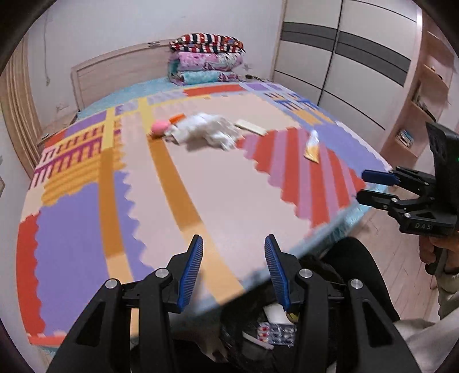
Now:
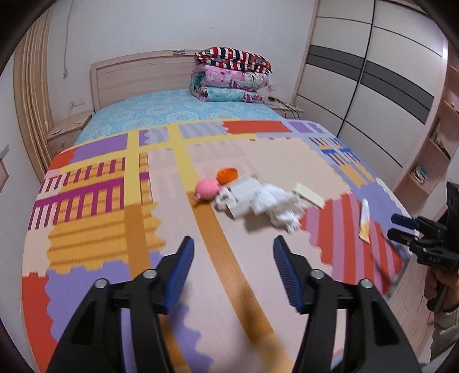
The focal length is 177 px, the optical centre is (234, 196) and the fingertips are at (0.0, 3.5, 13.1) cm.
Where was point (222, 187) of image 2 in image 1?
[171, 125]
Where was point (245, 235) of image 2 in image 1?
[186, 153]
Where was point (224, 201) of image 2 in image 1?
[171, 133]
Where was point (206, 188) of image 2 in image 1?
[157, 126]
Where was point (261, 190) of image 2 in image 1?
[195, 117]
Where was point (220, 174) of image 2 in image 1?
[171, 118]
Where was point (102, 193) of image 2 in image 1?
[86, 148]
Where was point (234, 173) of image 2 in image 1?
[182, 116]
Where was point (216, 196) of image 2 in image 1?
[165, 130]
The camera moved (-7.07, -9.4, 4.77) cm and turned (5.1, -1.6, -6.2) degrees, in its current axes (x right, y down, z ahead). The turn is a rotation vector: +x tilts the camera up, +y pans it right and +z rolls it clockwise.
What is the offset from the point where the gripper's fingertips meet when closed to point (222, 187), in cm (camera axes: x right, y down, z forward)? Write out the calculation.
Match in image 1: (171, 125)
Lens distortion: too large to triangulate
Depth by eye ≈ 22.9 cm
Right of the camera = (x - centre x) × depth / focal length = (222 - 234) × 22.9 / 177 = -1.6 cm
Down from the camera = (y - centre y) × depth / focal length = (187 - 196) × 22.9 / 177 = -1.2 cm
From the fingertips = (right, down, depth) - fingertips = (-1.6, -1.2, 22.9) - (0.0, 3.5, 13.1) = (-1.6, -4.7, 9.8) cm
If I closed now, would that point be between the fingertips? no
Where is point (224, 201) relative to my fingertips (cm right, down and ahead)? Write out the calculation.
Match in image 1: (171, 133)
Lens distortion: too large to triangulate
Depth by eye ≈ 21.7 cm
Right of the camera = (x - centre x) × depth / focal length = (224 - 234) × 21.7 / 177 = -1.2 cm
Down from the camera = (y - centre y) × depth / focal length = (201 - 196) × 21.7 / 177 = 0.6 cm
From the fingertips = (right, down, depth) - fingertips = (-1.2, 0.6, 21.7) - (0.0, 3.5, 13.1) = (-1.2, -2.9, 8.6) cm
If I closed now, would that point be between the fingertips? no
